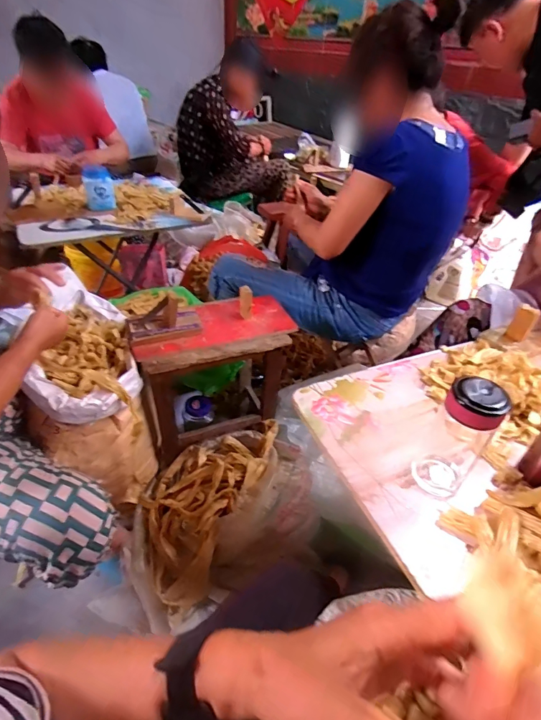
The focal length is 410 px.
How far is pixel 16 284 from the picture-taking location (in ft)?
2.469

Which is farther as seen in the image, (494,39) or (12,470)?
(494,39)

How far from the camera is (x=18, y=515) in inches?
22.00

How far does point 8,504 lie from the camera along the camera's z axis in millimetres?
572

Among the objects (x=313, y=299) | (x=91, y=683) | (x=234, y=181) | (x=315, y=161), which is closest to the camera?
(x=91, y=683)

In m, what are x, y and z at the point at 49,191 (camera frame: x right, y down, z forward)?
(-0.731, -0.554, 1.341)

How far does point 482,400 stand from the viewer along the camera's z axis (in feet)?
1.610

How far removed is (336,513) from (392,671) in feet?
2.375

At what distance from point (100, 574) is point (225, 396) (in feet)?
2.074

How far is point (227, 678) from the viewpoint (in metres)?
0.230

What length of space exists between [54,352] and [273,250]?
1.107m

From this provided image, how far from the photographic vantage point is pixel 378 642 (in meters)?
0.206

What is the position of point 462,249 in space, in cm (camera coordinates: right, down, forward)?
(81.0, -46.7, 178.6)

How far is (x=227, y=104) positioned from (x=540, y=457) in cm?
187.8

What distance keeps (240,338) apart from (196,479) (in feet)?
1.134

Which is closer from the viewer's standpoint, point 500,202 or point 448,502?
point 448,502

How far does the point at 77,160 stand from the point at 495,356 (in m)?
1.602

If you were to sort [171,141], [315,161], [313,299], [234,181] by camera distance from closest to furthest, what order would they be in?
[313,299]
[234,181]
[315,161]
[171,141]

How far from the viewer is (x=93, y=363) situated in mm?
839

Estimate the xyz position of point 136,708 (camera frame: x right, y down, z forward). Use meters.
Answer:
(-0.091, 0.236, 0.269)

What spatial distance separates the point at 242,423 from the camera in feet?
3.536

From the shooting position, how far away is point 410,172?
0.901m

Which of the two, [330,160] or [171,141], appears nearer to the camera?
[330,160]
